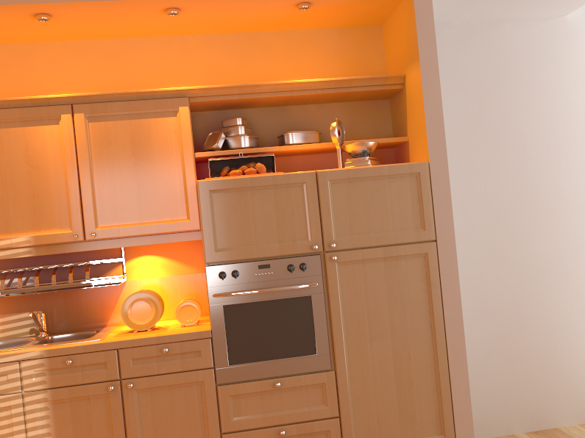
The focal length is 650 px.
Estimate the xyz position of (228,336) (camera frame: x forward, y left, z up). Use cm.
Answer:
(323, 32, -58)

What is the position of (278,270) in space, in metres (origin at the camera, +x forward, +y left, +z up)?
(3.27, 0.07, -0.26)

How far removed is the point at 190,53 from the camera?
384 centimetres

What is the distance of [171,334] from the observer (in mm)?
3191

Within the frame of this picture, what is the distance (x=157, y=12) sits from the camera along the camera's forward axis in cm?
342

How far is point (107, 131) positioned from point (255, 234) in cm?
97

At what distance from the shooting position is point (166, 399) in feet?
10.5

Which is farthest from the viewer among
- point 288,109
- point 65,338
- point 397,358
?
point 288,109

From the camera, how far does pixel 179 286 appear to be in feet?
12.4

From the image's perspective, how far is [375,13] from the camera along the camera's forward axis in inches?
148

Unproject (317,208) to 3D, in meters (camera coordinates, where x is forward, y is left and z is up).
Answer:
(3.30, -0.13, 0.05)

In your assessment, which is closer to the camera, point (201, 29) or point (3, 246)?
point (3, 246)

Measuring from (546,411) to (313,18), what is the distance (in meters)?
2.80

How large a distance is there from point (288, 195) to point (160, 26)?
4.06 ft

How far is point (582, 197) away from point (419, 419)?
185 cm

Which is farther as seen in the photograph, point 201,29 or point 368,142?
point 201,29

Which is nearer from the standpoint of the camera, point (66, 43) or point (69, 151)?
point (69, 151)

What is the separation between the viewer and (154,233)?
346 cm

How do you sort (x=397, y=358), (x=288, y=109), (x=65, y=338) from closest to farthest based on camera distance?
1. (x=397, y=358)
2. (x=65, y=338)
3. (x=288, y=109)

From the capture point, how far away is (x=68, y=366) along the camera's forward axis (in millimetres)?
3124

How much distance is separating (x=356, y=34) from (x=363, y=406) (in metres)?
2.18

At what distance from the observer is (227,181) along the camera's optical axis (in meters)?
3.25

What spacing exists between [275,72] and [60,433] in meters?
2.28
